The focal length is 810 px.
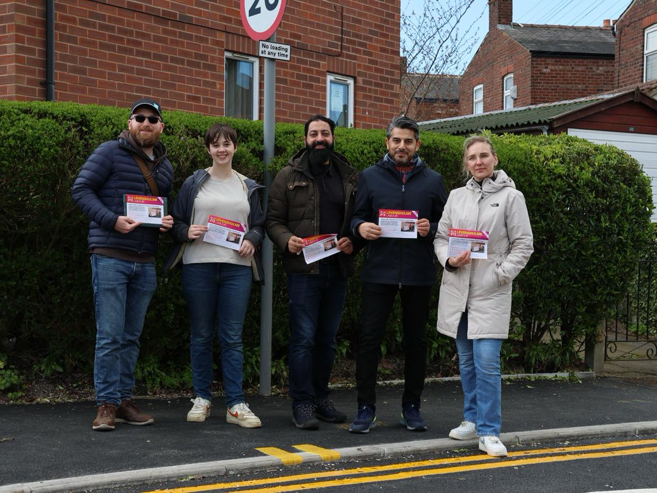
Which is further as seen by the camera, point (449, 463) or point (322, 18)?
point (322, 18)

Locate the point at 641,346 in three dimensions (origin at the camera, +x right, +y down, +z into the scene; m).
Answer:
(3.82, 1.22, 9.82)

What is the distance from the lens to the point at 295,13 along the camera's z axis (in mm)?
11982

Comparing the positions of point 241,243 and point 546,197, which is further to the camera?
point 546,197

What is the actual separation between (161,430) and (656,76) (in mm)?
22550

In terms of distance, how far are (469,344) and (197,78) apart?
22.7 feet

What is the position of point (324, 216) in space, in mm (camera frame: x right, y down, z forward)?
(-30, -210, 5676)

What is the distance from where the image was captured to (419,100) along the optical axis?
96.9 feet

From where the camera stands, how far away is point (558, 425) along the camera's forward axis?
5.99m

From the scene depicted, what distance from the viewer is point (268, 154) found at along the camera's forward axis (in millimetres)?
6720

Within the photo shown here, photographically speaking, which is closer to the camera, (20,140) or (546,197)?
(20,140)

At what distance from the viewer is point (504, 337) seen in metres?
5.21

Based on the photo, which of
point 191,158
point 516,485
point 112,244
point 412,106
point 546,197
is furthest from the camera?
point 412,106

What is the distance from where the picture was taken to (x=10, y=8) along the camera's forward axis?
30.2ft

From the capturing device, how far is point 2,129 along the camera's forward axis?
5.70 meters

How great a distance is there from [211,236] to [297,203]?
65 cm

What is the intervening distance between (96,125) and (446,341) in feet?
13.0

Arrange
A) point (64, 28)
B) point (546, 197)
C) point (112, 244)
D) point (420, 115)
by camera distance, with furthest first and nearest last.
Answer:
point (420, 115), point (64, 28), point (546, 197), point (112, 244)

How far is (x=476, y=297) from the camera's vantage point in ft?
17.3

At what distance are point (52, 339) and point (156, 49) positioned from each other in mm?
5304

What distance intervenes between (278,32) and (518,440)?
25.8 ft

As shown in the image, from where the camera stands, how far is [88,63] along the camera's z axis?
32.3 feet

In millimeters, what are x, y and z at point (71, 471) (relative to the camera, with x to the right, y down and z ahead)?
(-1397, 1221, 4417)
